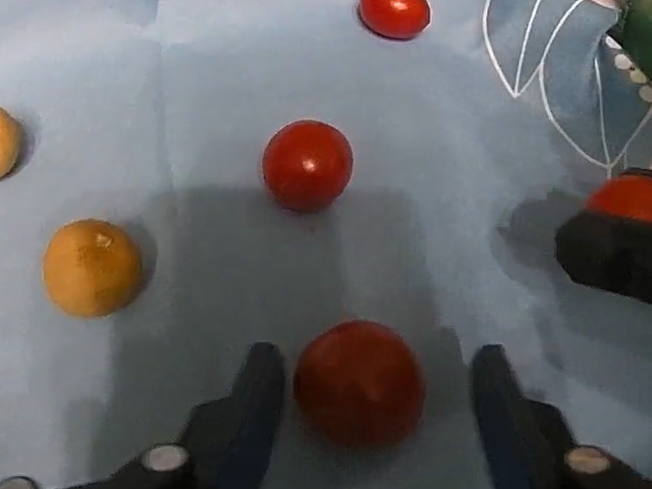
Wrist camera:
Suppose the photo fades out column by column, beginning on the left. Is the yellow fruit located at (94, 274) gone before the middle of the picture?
yes
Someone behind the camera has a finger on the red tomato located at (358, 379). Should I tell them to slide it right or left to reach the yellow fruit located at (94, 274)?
left
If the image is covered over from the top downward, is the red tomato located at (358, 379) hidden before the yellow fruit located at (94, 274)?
no
